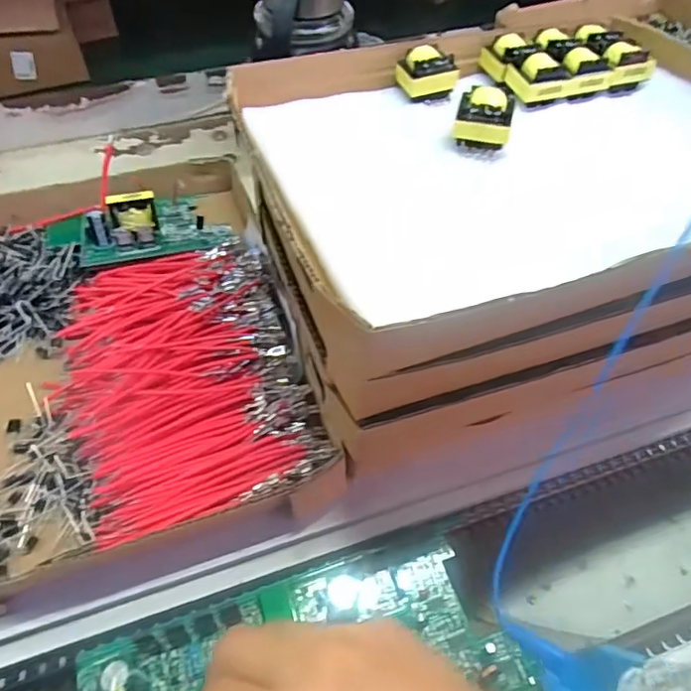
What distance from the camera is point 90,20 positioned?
89.81 inches

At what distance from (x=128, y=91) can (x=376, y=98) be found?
0.284 metres

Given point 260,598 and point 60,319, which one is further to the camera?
point 60,319

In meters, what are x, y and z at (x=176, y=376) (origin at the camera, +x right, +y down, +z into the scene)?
(-0.104, 0.019, 0.339)

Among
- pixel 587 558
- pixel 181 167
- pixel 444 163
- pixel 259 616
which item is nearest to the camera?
pixel 259 616

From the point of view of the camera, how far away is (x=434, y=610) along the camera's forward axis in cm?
29.6

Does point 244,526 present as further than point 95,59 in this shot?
No

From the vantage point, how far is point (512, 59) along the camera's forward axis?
374 mm

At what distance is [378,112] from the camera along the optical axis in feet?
1.219

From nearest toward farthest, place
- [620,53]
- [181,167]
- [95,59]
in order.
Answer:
[620,53], [181,167], [95,59]

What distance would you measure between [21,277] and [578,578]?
1.514 feet

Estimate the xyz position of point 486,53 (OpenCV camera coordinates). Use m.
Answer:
(0.100, -0.207, 0.391)

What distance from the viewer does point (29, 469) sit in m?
0.329

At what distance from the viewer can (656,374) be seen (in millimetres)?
362

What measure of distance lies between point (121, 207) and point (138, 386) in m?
0.158

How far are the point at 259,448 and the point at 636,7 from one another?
0.657 meters

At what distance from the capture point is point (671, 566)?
0.410 metres

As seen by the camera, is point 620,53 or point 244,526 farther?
point 620,53

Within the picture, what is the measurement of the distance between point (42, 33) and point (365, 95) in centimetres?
225.5

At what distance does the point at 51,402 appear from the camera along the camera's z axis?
35.1cm

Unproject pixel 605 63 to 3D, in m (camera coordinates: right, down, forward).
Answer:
(0.175, -0.191, 0.373)

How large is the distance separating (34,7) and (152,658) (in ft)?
7.847

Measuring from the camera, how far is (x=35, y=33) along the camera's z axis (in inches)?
80.24
